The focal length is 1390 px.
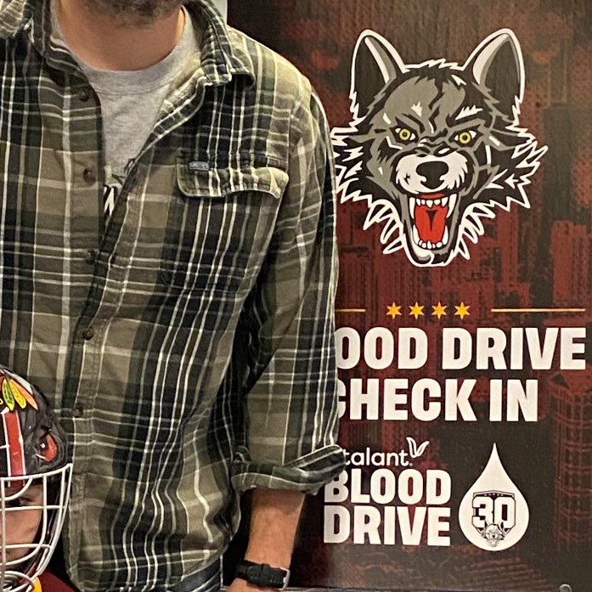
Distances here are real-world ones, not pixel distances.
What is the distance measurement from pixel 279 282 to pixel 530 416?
47cm

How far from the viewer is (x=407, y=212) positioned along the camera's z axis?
191 cm

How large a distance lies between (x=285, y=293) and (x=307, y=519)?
1.36 ft

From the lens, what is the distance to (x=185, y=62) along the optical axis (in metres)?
1.58

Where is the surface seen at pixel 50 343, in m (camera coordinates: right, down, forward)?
(-0.27, 0.05, 1.55)

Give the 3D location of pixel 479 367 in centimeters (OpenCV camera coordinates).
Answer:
(25, 10, 192)

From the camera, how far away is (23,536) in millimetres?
1372

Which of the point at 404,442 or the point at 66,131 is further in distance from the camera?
the point at 404,442

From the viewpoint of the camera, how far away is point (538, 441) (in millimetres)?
1919

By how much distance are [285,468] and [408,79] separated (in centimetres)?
59

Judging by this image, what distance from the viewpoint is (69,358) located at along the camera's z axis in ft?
5.09

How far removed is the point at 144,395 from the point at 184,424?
2.8 inches

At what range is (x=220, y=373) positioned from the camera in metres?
1.63

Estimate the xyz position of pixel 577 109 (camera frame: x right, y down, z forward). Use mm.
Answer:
(387, -256, 1904)

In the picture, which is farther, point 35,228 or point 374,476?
point 374,476

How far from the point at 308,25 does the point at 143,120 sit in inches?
16.9

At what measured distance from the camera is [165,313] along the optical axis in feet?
5.17

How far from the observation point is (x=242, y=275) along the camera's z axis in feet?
5.26

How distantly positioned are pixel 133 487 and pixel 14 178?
370 mm

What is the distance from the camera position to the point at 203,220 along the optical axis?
1.56 metres
